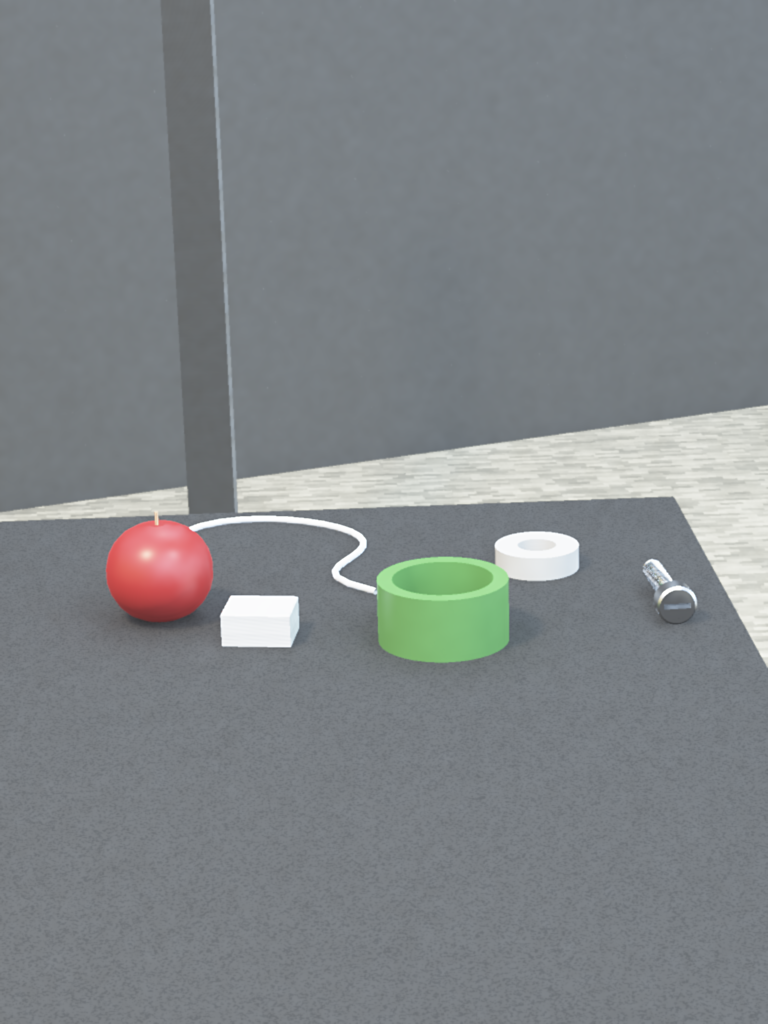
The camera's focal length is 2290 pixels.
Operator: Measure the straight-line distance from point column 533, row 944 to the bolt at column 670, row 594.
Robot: about 0.51 m
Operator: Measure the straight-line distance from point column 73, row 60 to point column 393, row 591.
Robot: about 2.85 m
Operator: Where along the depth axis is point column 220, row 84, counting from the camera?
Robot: about 4.43 m
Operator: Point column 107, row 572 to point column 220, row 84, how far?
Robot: about 2.82 m
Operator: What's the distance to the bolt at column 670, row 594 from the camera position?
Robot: about 1.72 m
